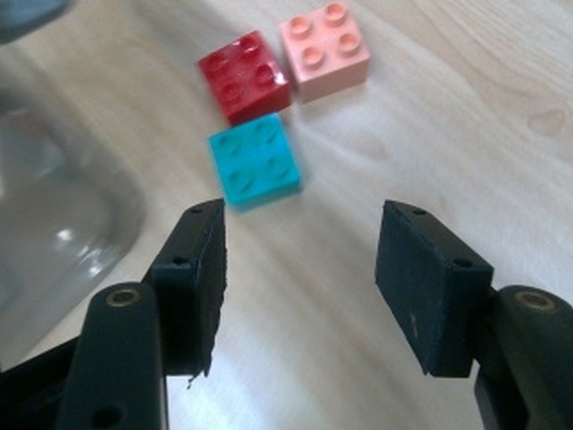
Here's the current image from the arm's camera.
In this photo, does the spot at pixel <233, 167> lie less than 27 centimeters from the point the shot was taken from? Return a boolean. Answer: True
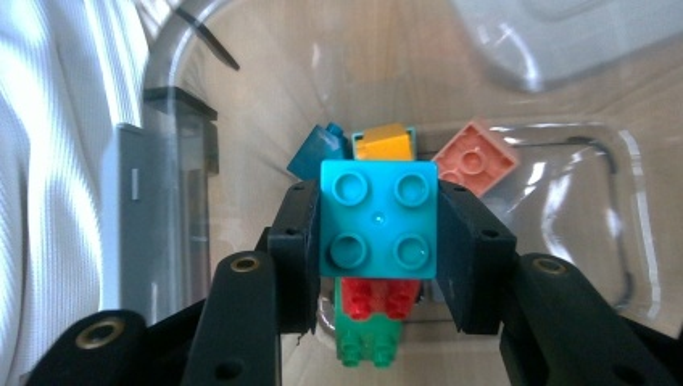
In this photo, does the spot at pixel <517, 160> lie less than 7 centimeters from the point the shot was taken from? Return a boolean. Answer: False
